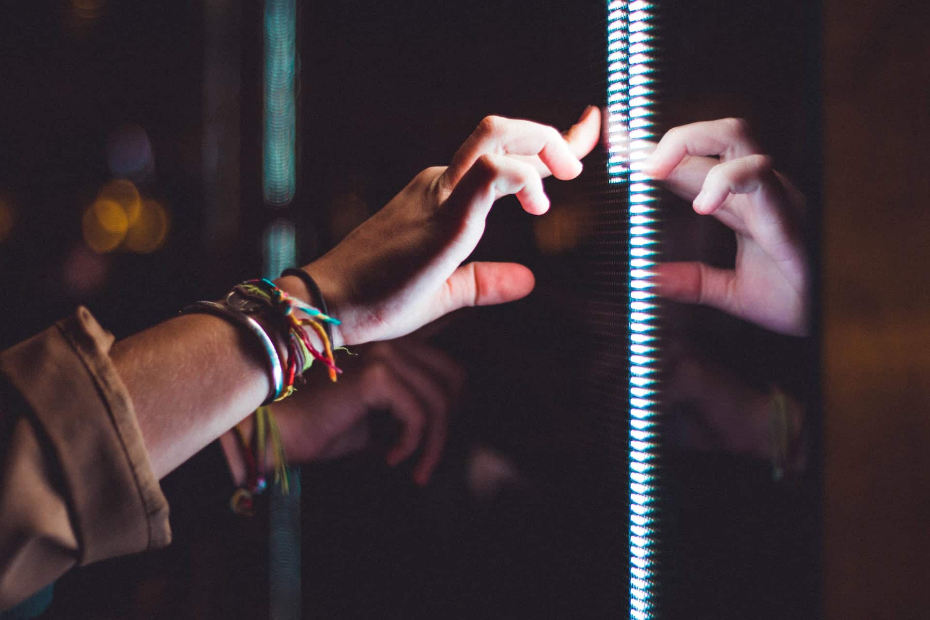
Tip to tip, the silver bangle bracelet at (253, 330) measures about 6 cm.
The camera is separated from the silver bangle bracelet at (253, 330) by 34 cm.
